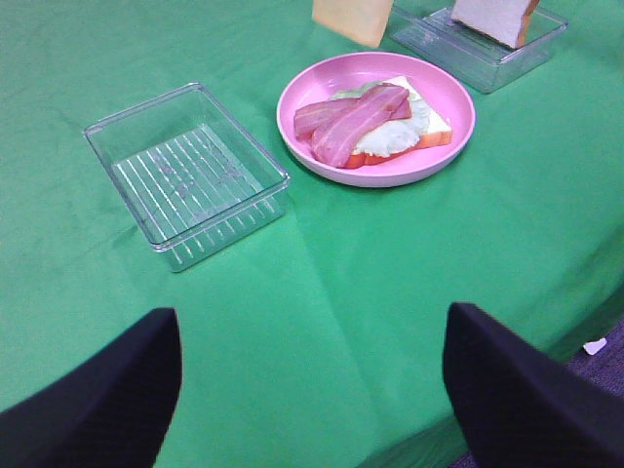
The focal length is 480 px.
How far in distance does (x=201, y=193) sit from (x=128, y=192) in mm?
76

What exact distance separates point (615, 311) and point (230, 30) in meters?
0.593

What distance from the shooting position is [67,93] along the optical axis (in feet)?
2.010

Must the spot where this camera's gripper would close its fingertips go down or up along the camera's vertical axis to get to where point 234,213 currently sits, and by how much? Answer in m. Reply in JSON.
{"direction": "up", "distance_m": 0.031}

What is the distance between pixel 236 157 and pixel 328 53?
0.226 metres

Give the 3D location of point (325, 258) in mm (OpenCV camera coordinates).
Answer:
(13, 41, 431)

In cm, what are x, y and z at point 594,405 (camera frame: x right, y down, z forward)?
(4.3, 2.9, 7.4)

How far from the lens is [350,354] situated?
0.373m

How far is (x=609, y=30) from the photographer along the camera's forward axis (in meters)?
0.651

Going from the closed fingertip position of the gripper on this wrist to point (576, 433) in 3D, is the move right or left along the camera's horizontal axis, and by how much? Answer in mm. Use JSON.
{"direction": "right", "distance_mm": 37}

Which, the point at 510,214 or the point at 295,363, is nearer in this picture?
the point at 295,363

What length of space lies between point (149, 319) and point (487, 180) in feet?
1.428

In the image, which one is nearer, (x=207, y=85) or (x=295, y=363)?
(x=295, y=363)

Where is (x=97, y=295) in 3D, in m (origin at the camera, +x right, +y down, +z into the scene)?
(-0.183, 0.072, 0.417)

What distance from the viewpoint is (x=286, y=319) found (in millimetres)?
394

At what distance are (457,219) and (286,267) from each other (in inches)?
6.60

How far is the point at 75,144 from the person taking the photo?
0.547 m

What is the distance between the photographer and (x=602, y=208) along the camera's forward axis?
0.456 metres

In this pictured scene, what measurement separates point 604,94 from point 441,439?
1.442 feet

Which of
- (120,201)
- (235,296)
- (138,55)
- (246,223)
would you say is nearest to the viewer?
(235,296)

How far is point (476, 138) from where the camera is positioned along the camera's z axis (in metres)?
0.524

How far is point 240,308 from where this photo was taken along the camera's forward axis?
402mm

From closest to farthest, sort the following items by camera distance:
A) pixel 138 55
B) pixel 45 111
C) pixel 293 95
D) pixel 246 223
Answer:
pixel 246 223, pixel 293 95, pixel 45 111, pixel 138 55

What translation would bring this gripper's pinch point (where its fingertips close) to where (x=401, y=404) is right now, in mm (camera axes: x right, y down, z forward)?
(66, 106, 228)

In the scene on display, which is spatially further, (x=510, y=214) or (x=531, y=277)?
(x=510, y=214)

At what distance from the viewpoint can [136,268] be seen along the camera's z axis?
0.433 metres

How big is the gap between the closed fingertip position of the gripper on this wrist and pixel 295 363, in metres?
0.263
